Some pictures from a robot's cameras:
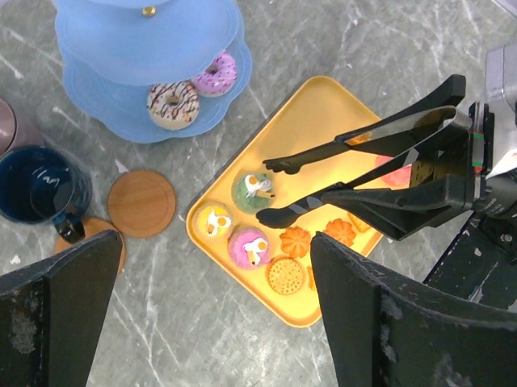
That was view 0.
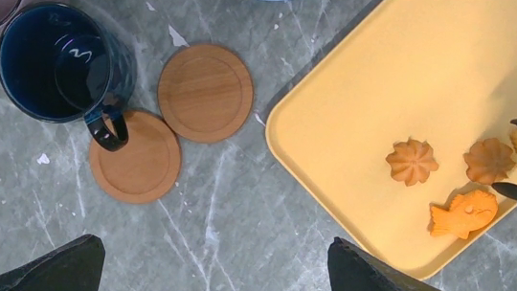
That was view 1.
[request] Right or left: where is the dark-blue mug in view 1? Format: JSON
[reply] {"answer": "left"}
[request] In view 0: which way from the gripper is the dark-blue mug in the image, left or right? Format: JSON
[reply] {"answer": "left"}
